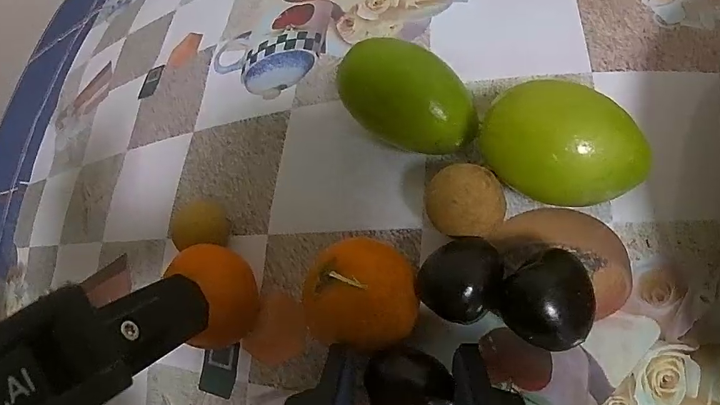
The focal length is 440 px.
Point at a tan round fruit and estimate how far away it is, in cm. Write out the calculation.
Position in the image: (466, 201)
Edges: (423, 199), (505, 199)
Size in pixels = 505 − 423 = 82 px
Actual size ≈ 2.5 cm
Depth = focal length × actual size ÷ size in pixels = 440 × 2.5 ÷ 82 = 13.4 cm
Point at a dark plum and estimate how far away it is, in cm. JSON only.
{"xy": [408, 386], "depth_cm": 11.9}
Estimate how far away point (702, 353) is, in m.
0.110
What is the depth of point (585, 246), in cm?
13.3
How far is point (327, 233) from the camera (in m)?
0.168
